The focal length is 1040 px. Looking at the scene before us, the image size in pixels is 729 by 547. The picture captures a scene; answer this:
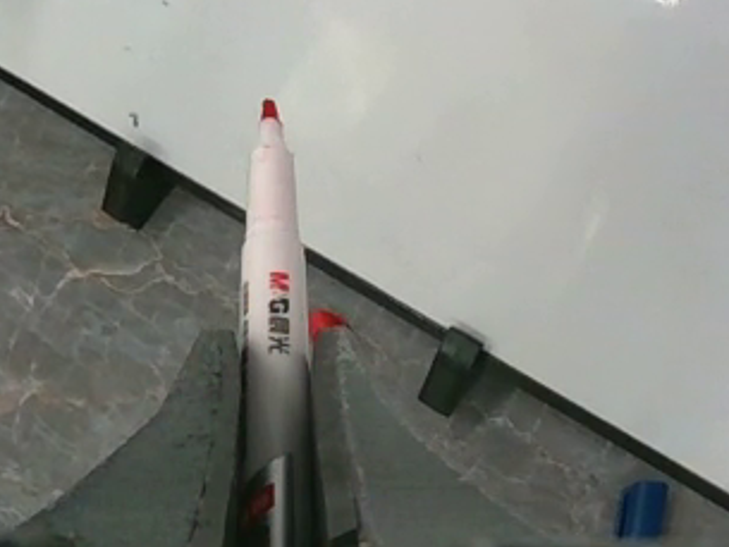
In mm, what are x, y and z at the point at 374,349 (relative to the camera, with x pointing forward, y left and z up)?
(394, -3, -29)

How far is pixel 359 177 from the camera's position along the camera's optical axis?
36.4 centimetres

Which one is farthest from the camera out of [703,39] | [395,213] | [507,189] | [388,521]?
[395,213]

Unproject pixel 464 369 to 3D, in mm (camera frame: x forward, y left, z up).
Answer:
(356, -34, -32)

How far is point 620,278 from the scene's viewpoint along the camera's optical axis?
325mm

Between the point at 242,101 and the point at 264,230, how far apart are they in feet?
0.746

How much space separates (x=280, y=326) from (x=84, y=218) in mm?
314

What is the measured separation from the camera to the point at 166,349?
40.8 centimetres

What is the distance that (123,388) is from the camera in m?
0.405

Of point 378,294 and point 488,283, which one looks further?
point 378,294

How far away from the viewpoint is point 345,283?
1.261ft

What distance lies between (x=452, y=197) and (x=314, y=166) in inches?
2.19

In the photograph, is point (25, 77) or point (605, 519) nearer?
point (605, 519)

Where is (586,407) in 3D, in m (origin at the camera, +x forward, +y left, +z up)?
(0.347, -0.073, -0.044)

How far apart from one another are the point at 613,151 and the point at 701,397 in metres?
0.081

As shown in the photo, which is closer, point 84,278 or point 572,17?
point 572,17

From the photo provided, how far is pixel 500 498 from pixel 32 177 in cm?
24.2

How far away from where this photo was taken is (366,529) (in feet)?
0.261

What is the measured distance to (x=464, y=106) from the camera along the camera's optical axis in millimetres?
334

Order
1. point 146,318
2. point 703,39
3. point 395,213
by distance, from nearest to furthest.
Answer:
point 703,39 → point 395,213 → point 146,318

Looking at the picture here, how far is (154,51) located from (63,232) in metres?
0.093

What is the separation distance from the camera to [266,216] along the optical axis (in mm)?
162

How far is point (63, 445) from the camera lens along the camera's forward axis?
40.1 centimetres
